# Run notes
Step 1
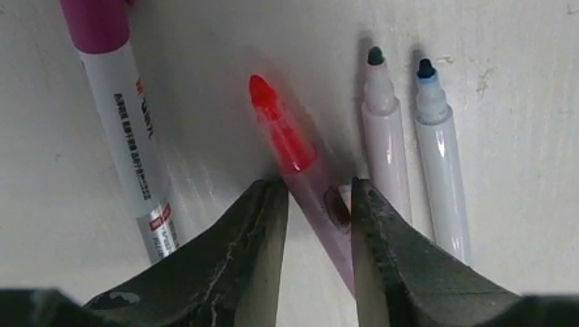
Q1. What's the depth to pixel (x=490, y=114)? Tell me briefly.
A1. 5.6 inches or so.

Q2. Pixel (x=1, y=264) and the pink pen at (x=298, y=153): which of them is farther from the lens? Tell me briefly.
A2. Probably pixel (x=1, y=264).

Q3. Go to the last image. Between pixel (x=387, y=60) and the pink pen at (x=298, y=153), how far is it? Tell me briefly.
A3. Approximately 1.2 inches.

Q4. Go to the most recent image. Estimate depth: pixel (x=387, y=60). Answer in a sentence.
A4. Pixel (x=387, y=60) sits about 5.0 inches away.

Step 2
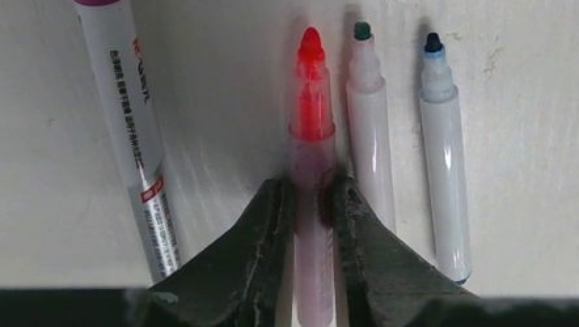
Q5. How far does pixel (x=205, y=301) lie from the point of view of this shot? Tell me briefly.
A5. Roughly 2.9 inches.

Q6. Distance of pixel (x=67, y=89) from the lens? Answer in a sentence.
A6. That's 5.0 inches.

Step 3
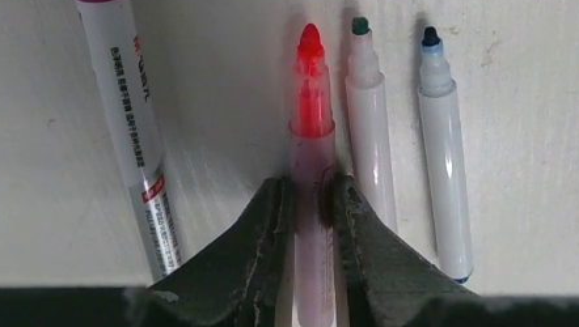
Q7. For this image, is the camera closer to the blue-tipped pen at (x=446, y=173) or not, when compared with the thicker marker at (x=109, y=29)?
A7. No.

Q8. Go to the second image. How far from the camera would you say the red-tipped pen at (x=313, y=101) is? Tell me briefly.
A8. Close to 5.0 inches.

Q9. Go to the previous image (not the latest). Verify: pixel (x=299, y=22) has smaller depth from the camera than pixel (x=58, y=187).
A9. Yes.

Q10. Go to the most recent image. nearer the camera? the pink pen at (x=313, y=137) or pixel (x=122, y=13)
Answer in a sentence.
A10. Pixel (x=122, y=13) is nearer.

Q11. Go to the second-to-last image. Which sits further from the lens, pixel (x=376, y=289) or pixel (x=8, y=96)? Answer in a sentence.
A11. It would be pixel (x=8, y=96).

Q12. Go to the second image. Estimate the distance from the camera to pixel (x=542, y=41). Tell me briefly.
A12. Close to 5.0 inches.

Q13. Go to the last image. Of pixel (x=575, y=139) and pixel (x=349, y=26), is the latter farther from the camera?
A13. No.

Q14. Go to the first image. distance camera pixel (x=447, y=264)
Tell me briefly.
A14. 3.4 inches.

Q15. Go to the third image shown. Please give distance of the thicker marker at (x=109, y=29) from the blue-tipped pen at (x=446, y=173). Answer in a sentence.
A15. I get 3.5 inches.

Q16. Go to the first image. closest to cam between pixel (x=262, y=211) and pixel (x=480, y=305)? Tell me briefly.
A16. pixel (x=480, y=305)

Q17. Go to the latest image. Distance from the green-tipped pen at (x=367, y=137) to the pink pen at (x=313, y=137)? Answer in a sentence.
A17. It comes to 0.5 inches.

